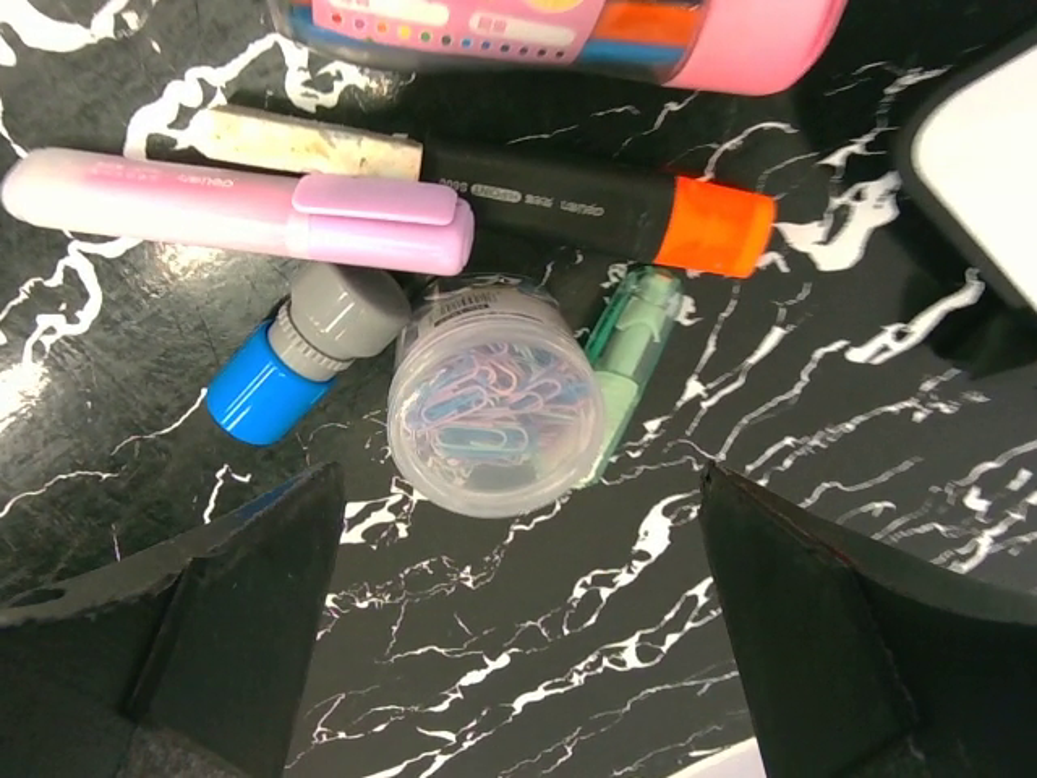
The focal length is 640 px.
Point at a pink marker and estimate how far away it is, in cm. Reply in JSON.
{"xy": [344, 219], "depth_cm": 16.0}
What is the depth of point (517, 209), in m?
0.18
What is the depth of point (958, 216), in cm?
18.7
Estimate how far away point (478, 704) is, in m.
0.31
